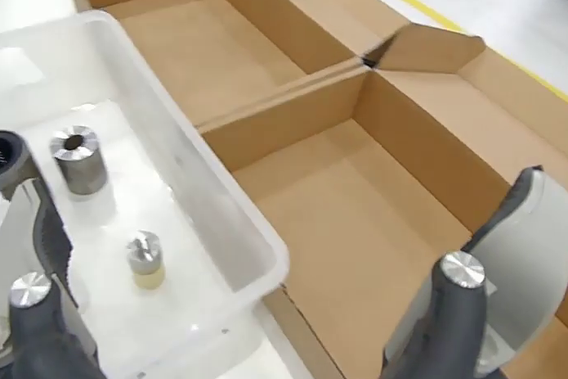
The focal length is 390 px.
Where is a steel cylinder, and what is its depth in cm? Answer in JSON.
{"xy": [78, 159], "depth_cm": 31.8}
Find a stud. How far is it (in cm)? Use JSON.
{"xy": [144, 259], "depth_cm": 27.7}
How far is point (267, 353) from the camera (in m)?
0.28
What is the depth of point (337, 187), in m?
0.39
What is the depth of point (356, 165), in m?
0.41
